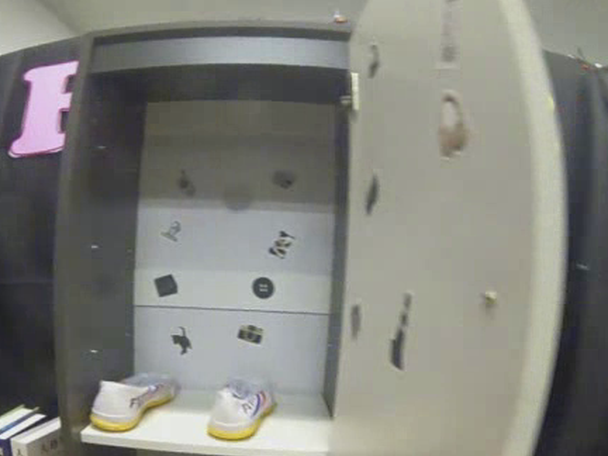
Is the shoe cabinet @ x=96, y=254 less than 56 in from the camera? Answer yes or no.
yes

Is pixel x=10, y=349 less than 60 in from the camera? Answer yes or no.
yes

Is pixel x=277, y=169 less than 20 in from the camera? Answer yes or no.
no

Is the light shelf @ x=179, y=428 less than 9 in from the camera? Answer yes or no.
no

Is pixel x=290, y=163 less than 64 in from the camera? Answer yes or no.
yes

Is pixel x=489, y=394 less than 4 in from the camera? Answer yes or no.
no

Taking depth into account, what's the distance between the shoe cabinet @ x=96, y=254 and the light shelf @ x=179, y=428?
approx 12.0 in

